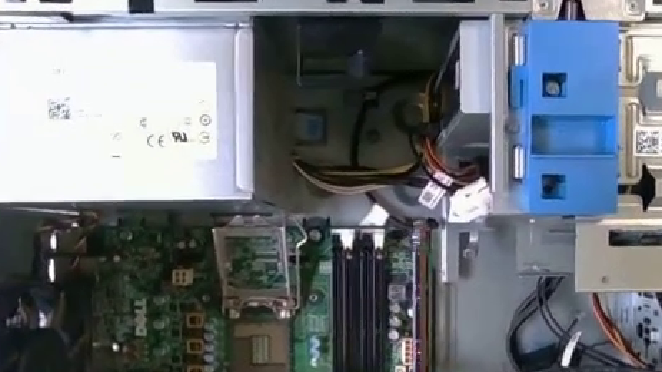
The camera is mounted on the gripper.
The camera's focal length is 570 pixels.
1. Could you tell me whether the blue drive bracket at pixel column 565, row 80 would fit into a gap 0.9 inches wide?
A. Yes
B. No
B.
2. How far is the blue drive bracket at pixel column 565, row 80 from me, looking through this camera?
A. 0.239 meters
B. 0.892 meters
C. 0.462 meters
A.
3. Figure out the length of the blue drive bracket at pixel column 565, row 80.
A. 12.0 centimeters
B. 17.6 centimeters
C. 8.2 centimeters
C.
